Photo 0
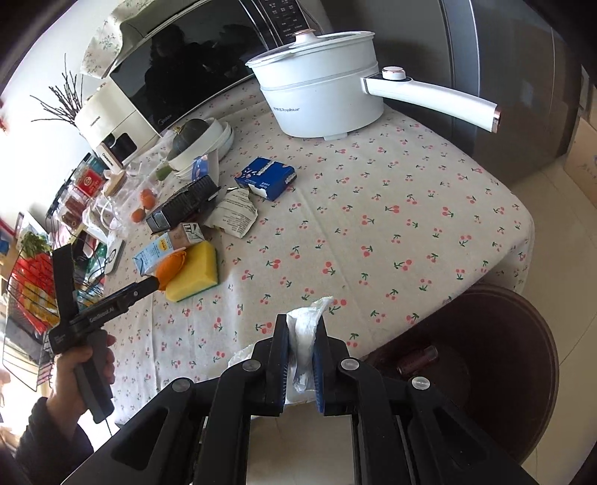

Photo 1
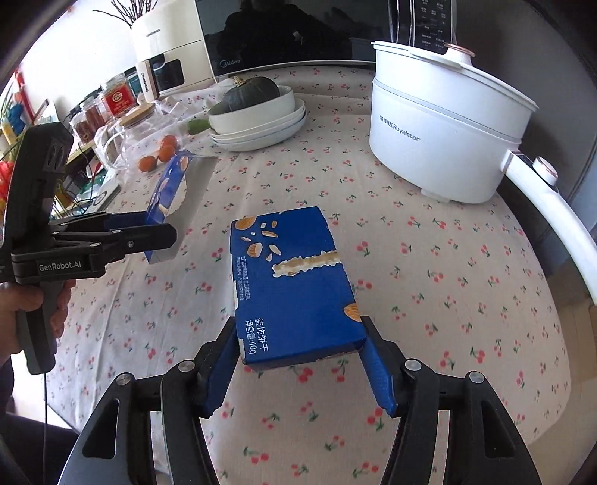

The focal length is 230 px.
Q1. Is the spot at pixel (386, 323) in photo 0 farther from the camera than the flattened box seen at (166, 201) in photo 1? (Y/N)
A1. Y

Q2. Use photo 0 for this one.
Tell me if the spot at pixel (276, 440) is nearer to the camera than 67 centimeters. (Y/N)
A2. Y

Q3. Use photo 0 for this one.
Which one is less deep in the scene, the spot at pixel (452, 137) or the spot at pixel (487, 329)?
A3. The spot at pixel (487, 329)

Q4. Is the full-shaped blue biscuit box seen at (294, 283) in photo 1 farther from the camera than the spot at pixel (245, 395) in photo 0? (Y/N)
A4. Y

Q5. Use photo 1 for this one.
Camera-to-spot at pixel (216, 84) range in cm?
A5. 35.5 centimeters

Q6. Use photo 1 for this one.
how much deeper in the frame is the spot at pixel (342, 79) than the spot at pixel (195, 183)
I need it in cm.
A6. 18.8 centimeters

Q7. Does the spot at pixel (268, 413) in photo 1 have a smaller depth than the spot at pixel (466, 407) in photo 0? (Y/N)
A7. Y

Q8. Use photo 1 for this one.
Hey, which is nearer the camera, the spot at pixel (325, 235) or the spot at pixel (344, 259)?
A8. The spot at pixel (325, 235)

